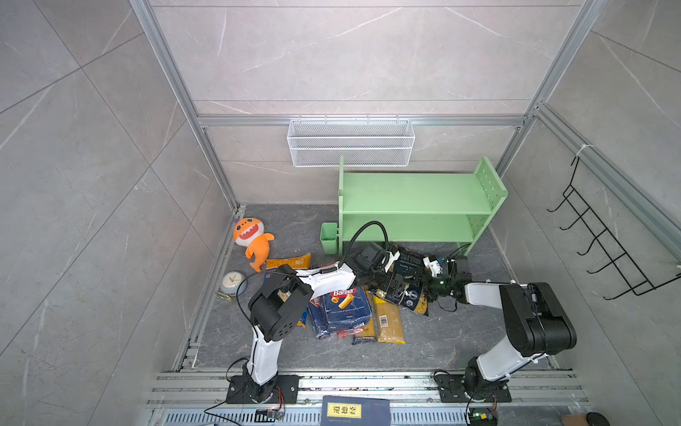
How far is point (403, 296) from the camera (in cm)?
86.4
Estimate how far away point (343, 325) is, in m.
0.777
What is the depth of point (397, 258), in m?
0.853
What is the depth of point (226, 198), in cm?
120.2
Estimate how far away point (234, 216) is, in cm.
125.8
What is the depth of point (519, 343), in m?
0.483
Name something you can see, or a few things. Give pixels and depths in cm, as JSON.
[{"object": "blue Barilla spaghetti box", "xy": [321, 330], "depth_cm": 82.6}]
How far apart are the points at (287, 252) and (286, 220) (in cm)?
17.7
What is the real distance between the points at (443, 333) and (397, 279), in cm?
25.0
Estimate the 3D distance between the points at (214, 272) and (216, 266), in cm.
3.1
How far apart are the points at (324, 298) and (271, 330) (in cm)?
33.7
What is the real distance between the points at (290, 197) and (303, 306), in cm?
81.1
